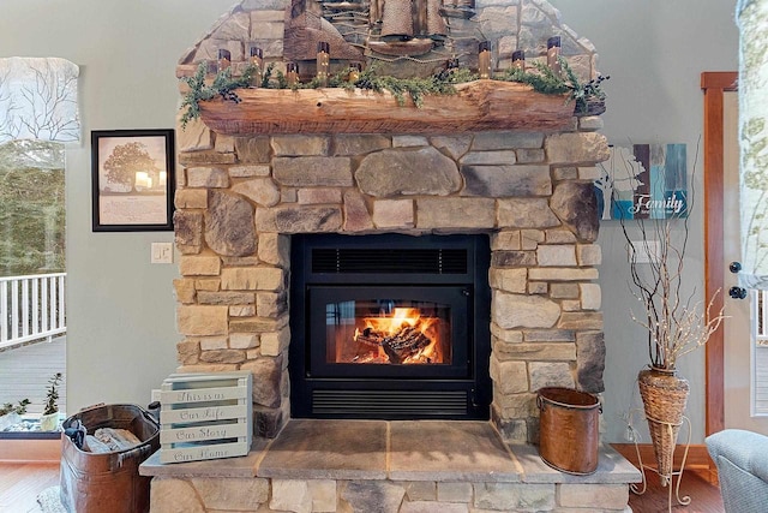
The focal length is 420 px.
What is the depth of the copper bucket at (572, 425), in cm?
162.0
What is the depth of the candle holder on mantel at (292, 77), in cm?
174.0
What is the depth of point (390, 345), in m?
2.150
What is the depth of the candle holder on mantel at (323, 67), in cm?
174.9
